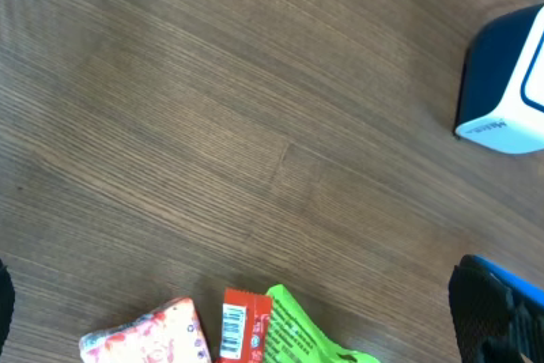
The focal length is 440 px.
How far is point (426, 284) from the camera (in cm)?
38.7
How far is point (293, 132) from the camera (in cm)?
36.3
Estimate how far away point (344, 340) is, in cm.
35.3
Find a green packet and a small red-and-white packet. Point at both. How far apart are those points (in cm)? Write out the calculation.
Green packet: at (301, 347), depth ≈ 31.4 cm
Small red-and-white packet: at (246, 306), depth ≈ 30.4 cm
Difference in the image plane ≈ 5.2 cm
Depth difference = 31.4 − 30.4 = 1.0 cm
Total distance = √(difference in the image plane² + depth difference²) = √(5.2² + 1.0²) = 5.3 cm
